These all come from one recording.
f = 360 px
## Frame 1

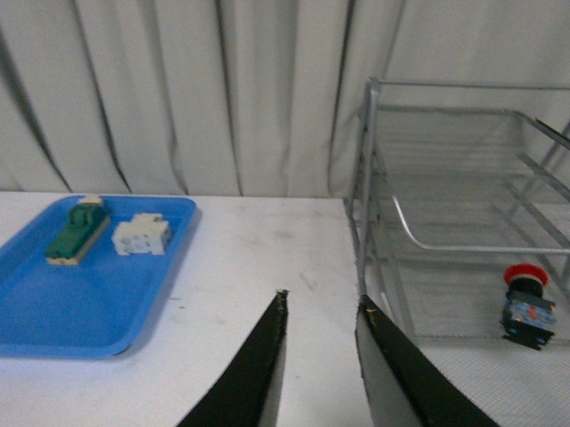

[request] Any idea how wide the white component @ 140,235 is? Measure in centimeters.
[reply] 9
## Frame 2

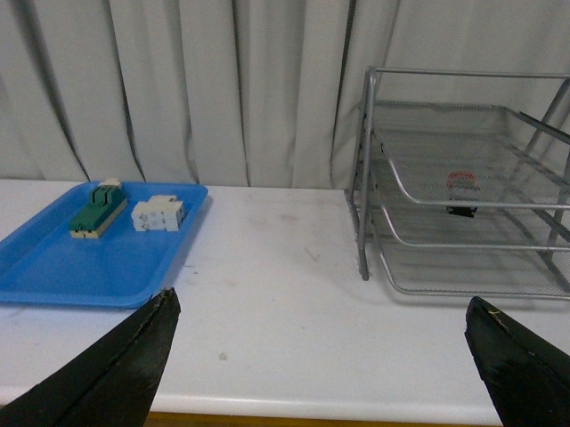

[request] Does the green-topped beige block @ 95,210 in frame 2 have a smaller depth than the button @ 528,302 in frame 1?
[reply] no
